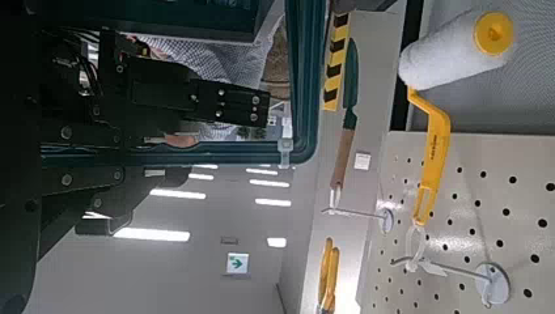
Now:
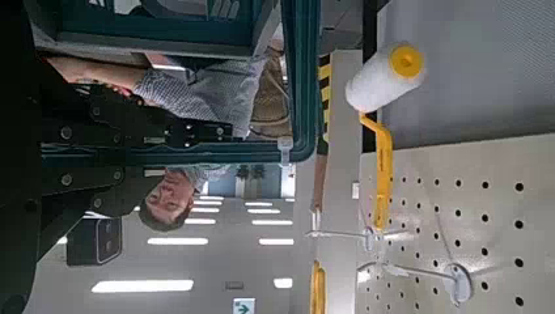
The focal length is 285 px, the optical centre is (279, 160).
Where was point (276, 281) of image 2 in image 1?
[270, 240]
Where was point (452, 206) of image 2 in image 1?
[499, 203]
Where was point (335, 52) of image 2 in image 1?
[355, 13]
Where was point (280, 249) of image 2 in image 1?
[276, 209]
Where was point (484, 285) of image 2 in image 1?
[528, 293]
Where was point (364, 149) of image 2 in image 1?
[392, 126]
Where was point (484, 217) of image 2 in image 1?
[542, 222]
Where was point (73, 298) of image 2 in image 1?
[75, 240]
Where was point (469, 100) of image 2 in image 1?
[537, 84]
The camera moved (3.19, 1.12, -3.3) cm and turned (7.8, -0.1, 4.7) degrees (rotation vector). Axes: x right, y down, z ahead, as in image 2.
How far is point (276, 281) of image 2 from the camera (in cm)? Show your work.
Same point in image 1: (270, 240)
Lens distortion: small
Without the rotation = (270, 240) rotated by (-7.8, 0.1, -4.7) degrees = (279, 284)
Shift in x = 279 - 276 = 3 px, too small to triangulate
Depth by eye ≈ 347.6 cm
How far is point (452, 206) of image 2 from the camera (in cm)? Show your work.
Same point in image 1: (499, 203)
Lens distortion: small
Without the rotation = (499, 203) rotated by (-7.8, 0.1, -4.7) degrees = (510, 225)
Shift in x = 510 - 452 = 58 px
Pixels from centre = 510 - 279 = 231 px
Depth = (focal length · move right - pixels from centre · move ahead) / shift = (285 · 3.19 - 231 · (-3.3)) / 58 = (909.15 - (-762.3)) / 58 = 1671.45 / 58 = 28.8 cm
